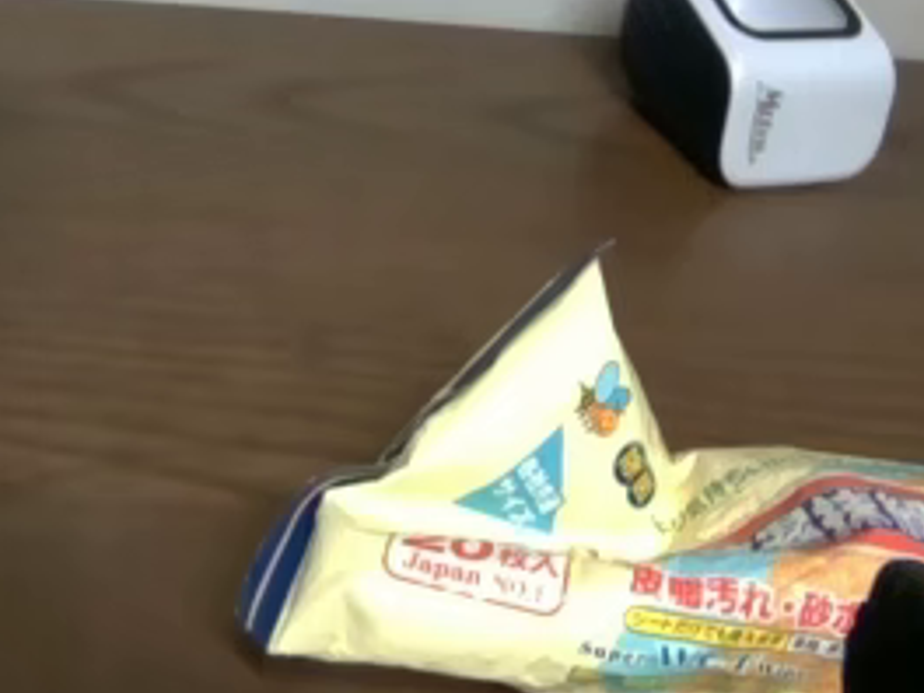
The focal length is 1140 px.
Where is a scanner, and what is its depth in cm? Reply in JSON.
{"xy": [764, 50], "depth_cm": 47.5}
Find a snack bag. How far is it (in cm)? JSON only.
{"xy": [712, 554], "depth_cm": 24.7}
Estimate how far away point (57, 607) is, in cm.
28.2
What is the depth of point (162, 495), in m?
0.317
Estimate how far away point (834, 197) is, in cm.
50.7
